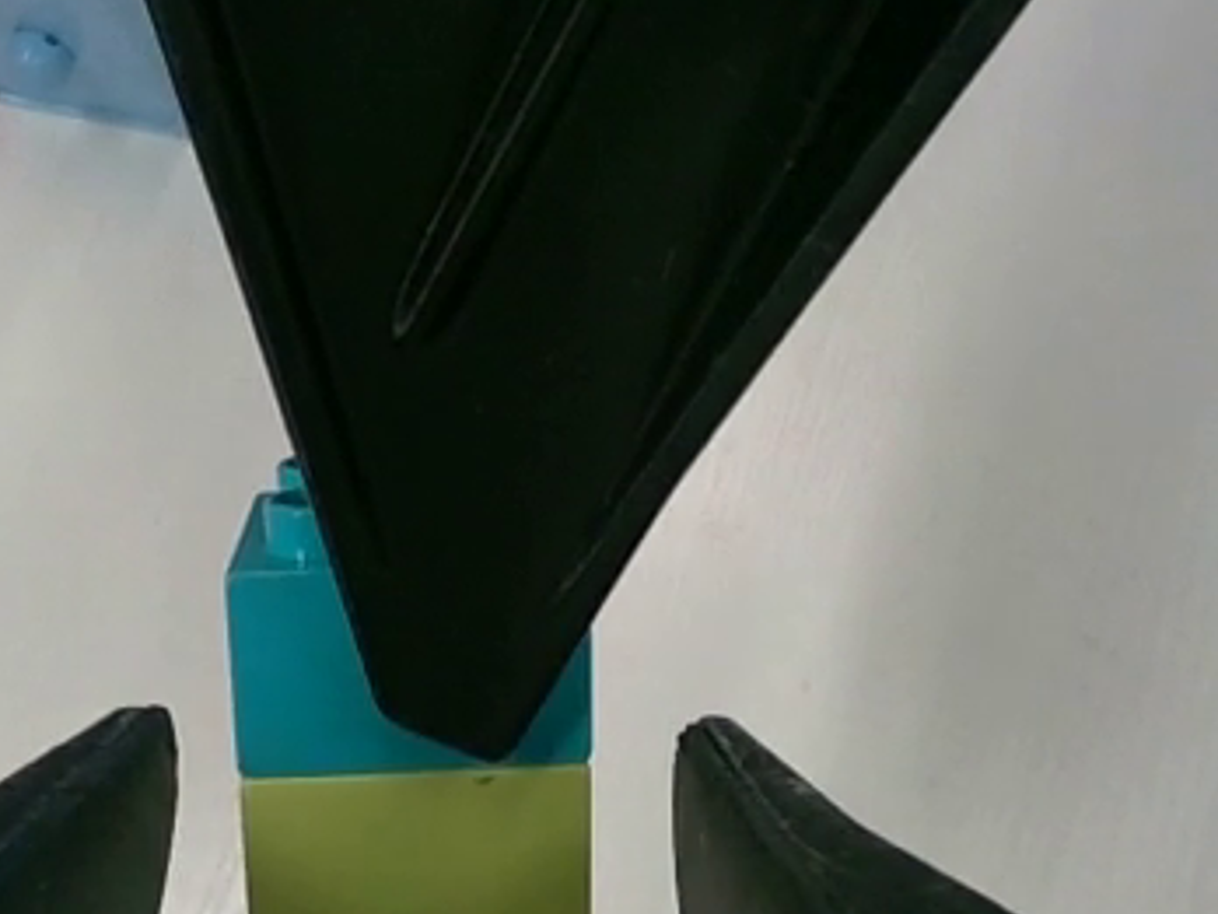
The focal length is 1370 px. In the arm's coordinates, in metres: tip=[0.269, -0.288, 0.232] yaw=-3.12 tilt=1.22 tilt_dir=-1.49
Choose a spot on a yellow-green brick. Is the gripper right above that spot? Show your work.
Yellow-green brick: pixel (393, 863)
Spot straight below the gripper: (411, 745)
Error right in the picture ≈ 0.003 m
Error up in the picture ≈ -0.015 m
Picture right, in the arm's axes = (cos(yaw), sin(yaw)) = (cos(-3.12), sin(-3.12)) = (-1.000, -0.022)
Picture up, in the arm's axes = (-sin(yaw), cos(yaw)) = (0.022, -1.000)
Move = error right * picture right + error up * picture up = 0.003 * (-1.000, -0.022) + (-0.015) * (0.022, -1.000) = (-0.003, 0.015) m
New position = tip + move = (0.269, -0.288) + (-0.003, 0.015) = (0.266, -0.273) m
Length of the move = sqrt((-0.003)^2 + 0.015^2) = 0.015 m
Lined up (within 0.02 m)? 0.015 < 0.02, so yes
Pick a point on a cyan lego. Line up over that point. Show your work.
Cyan lego: pixel (309, 723)
Spot straight below the gripper: (411, 745)
Error right in the picture ≈ -0.003 m
Error up in the picture ≈ -0.005 m
Picture right, in the arm's axes = (cos(yaw), sin(yaw)) = (cos(-3.12), sin(-3.12)) = (-1.000, -0.022)
Picture up, in the arm's axes = (-sin(yaw), cos(yaw)) = (0.022, -1.000)
Move = error right * picture right + error up * picture up = -0.003 * (-1.000, -0.022) + (-0.005) * (0.022, -1.000) = (0.003, 0.005) m
New position = tip + move = (0.269, -0.288) + (0.003, 0.005) = (0.272, -0.283) m
Length of the move = sqrt(0.003^2 + 0.005^2) = 0.006 m
Lined up to begin with (within 0.02 m)? 0.006 < 0.02, so yes
